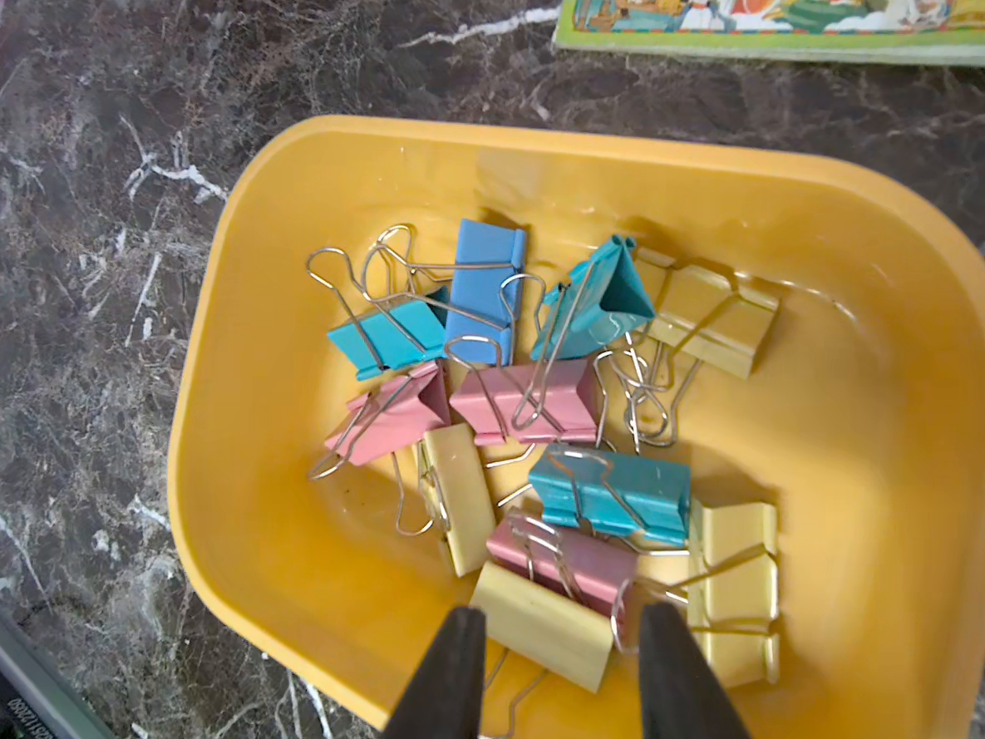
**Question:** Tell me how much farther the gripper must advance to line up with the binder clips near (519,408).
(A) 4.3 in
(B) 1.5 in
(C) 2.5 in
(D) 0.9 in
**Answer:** A

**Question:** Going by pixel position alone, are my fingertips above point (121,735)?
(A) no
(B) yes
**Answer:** B

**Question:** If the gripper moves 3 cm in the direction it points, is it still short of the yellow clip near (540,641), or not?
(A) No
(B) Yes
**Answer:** B

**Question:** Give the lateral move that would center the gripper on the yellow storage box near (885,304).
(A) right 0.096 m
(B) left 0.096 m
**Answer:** A

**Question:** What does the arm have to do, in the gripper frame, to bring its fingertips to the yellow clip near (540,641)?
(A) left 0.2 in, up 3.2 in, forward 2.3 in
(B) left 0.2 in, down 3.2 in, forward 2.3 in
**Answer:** B

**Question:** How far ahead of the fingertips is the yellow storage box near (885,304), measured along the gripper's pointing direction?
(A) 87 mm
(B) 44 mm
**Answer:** A

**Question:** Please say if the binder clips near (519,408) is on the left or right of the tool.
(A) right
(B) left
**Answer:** B

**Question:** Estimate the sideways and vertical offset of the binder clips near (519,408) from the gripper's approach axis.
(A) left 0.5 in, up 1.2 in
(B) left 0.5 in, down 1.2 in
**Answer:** B

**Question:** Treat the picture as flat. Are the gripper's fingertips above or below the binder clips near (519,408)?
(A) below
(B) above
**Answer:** A

